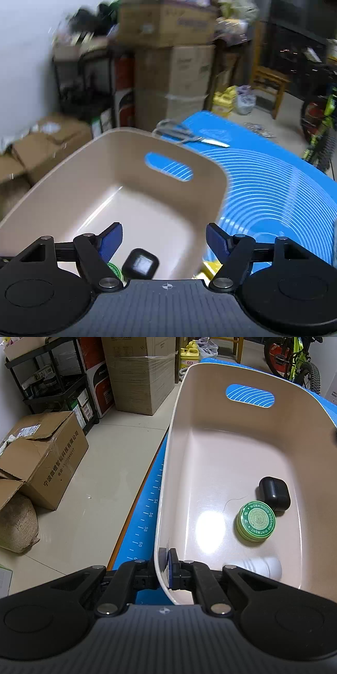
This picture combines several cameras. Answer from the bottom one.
Query: What's the camera depth reading for the beige bin at <306, 422>?
Result: 8.6 inches from the camera.
Query: Need the farther of the spot at pixel <261, 530> and the blue mat at <147, 503> from the camera.
Result: The blue mat at <147, 503> is deeper.
Query: Looking at this photo, what's the depth of the black case at <274, 493>?
Result: Roughly 8.8 inches from the viewpoint.
Query: Estimate the distance between the camera and the green ointment tin at <256, 521>.
Result: It's roughly 8.4 inches from the lens.
Query: Which one is closer to the lens, the spot at pixel <129, 527> or the spot at pixel <43, 519>, in this image?
Result: It's the spot at pixel <129, 527>.
Query: Need depth of the spot at pixel <150, 545> from the camera.
Result: I'd say 8.5 inches.
